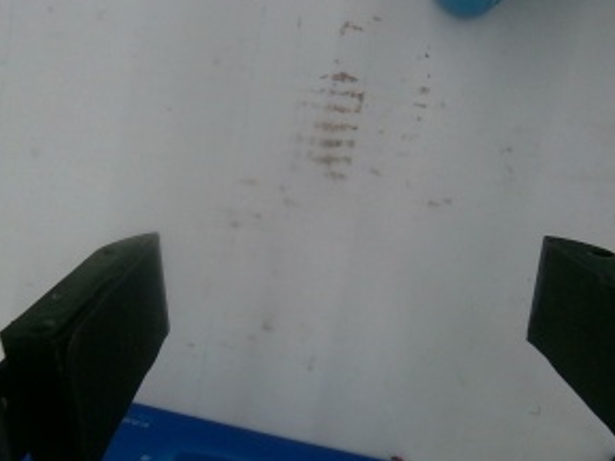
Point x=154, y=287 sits 92 millimeters from the camera.
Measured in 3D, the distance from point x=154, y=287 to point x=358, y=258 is 237 millimeters.
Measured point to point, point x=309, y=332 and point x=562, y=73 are 242 millimeters apart.
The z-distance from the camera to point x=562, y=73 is 300 millimeters.
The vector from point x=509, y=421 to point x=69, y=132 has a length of 373 millimeters.
